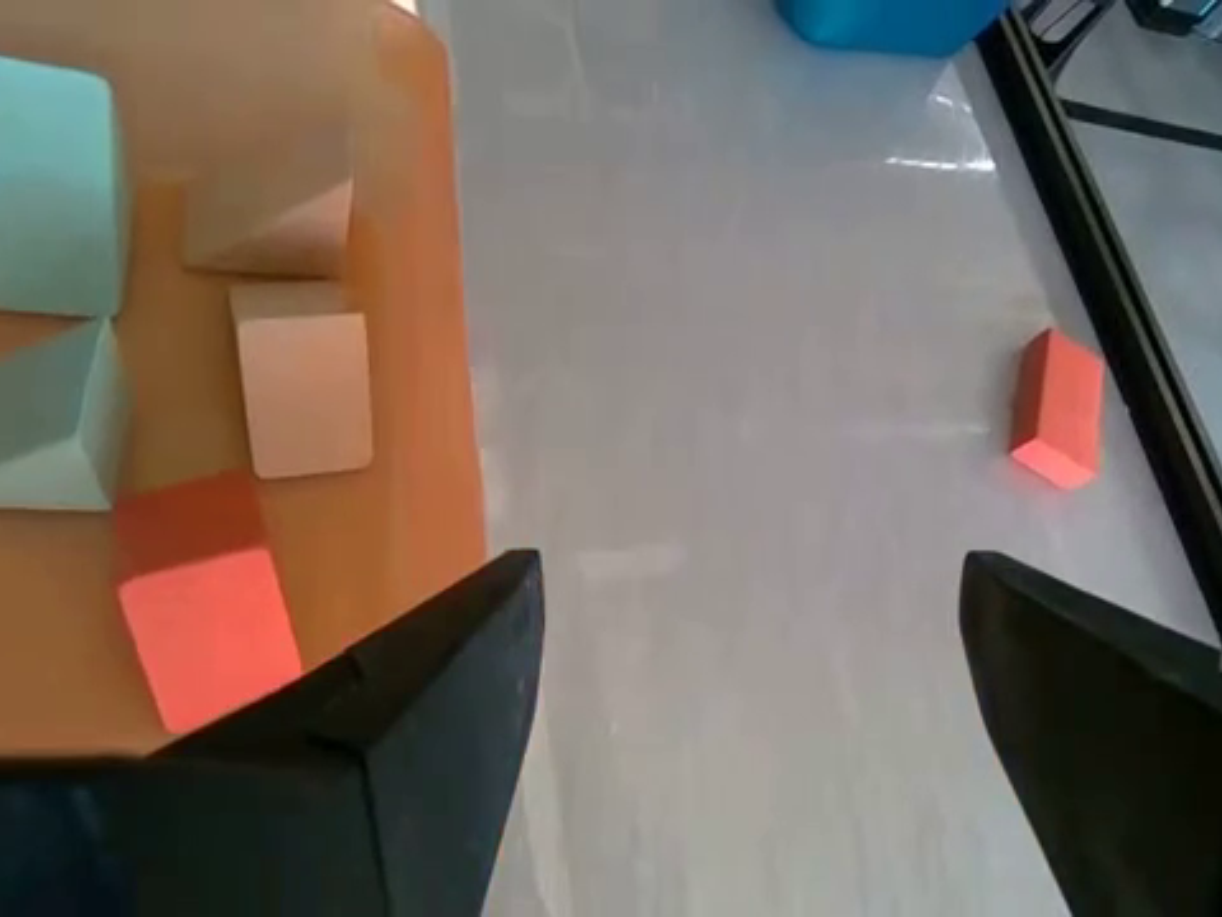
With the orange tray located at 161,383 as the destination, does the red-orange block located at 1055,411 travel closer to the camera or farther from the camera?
closer
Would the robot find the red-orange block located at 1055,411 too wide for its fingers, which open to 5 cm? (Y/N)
N
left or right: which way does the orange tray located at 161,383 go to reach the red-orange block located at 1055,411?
right
